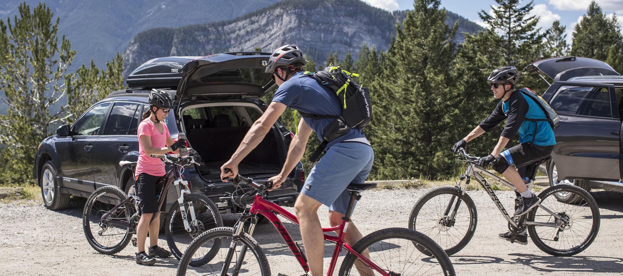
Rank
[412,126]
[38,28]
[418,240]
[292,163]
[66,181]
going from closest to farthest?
[418,240], [292,163], [66,181], [38,28], [412,126]

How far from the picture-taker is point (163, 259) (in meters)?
5.57

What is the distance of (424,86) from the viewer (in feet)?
128

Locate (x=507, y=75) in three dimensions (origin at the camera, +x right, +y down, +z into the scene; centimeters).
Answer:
(187, -60, 542)

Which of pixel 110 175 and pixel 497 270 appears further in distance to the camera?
pixel 110 175

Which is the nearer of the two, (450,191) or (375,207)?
(450,191)

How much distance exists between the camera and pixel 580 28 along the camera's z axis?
67375mm

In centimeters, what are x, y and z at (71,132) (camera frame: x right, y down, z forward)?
(-329, -8, 779)

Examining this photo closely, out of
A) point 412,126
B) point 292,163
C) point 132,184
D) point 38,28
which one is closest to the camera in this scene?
point 292,163

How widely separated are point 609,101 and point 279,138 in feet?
14.9

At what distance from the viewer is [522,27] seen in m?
42.0

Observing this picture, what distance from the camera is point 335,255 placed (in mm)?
3535

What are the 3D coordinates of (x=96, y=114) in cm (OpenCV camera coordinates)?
(-286, -31, 752)

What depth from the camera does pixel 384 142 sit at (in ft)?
129

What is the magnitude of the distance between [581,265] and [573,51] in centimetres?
6644

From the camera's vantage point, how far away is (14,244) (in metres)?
6.27

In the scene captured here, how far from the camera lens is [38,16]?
30250 mm

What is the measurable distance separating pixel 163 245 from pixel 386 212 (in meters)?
3.26

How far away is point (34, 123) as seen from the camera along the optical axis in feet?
107

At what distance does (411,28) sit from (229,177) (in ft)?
130

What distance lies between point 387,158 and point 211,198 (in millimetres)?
32760

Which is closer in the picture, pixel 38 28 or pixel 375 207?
pixel 375 207

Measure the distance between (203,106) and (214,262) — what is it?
348 centimetres
